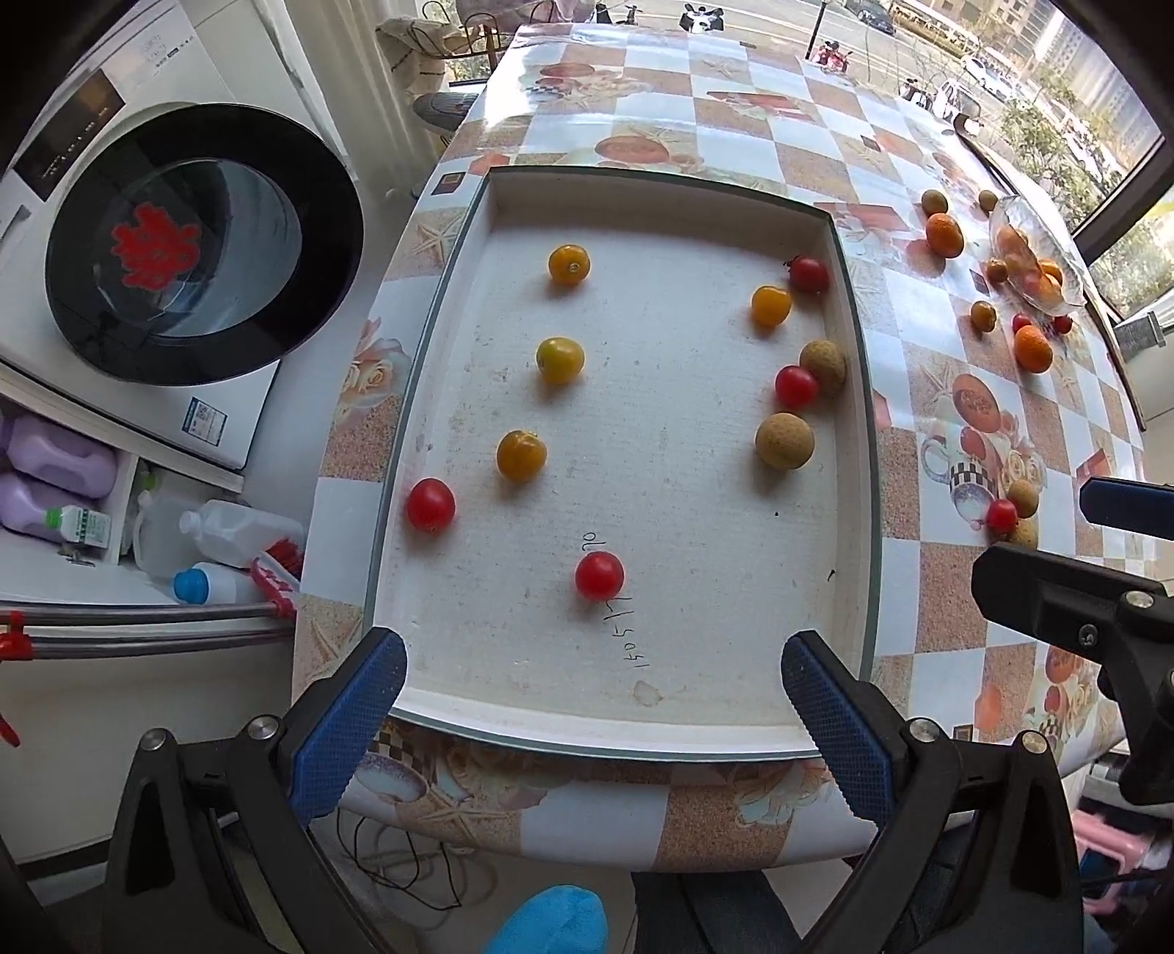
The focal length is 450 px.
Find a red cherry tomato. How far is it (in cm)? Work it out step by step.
Location: (430, 508)
Edges: (412, 488), (448, 525)
Span in the image = sqrt((448 - 412)^2 + (525 - 488)^2) = 52 px
Actual span ≈ 2.3 cm
Distance = focal length * actual span / span in the image = 450 * 2.3 / 52 = 19.9 cm
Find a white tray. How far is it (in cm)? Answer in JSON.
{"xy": [727, 548], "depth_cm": 19.5}
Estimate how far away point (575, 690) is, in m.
0.18
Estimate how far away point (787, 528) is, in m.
0.20
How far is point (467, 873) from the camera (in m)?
0.61
